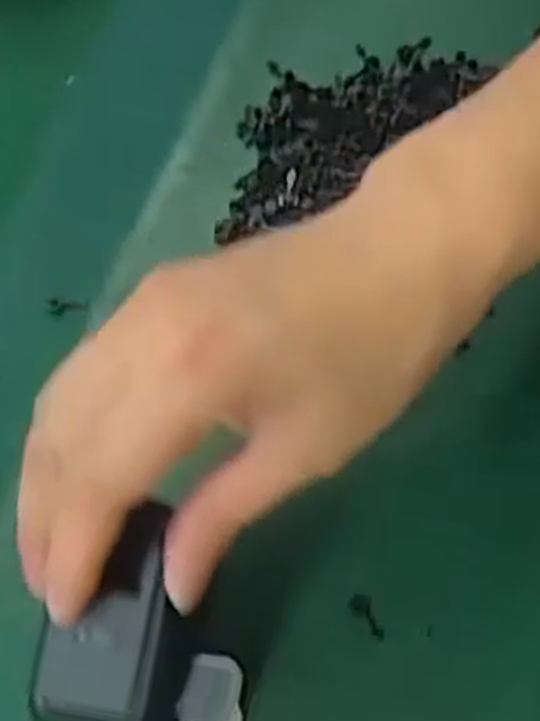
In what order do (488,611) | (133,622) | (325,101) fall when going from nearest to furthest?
(133,622) < (488,611) < (325,101)

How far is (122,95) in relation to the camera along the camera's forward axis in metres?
0.440

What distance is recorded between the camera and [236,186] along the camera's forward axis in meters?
0.407

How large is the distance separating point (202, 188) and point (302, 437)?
0.184 m

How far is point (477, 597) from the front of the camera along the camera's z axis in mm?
320

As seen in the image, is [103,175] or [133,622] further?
[103,175]

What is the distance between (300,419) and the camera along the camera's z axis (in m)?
0.245

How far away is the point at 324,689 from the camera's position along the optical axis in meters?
0.313

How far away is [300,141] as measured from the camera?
40.9cm

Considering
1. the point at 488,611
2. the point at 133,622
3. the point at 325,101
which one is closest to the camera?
the point at 133,622

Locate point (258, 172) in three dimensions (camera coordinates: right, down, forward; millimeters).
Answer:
(-4, -73, 407)

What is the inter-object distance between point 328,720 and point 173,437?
0.128 meters

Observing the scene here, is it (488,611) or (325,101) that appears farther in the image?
(325,101)

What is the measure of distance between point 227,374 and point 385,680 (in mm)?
137

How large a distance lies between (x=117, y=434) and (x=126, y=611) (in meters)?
0.059

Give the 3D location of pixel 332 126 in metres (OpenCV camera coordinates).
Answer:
(0.026, -0.092, 0.409)

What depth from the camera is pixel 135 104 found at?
1.423 feet

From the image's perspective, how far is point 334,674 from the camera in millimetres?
314

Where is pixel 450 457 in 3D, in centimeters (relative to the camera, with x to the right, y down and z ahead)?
(6.1, 3.3, 33.1)

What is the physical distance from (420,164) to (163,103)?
191 mm

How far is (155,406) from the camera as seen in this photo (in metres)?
0.236

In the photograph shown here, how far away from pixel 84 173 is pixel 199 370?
0.694 feet
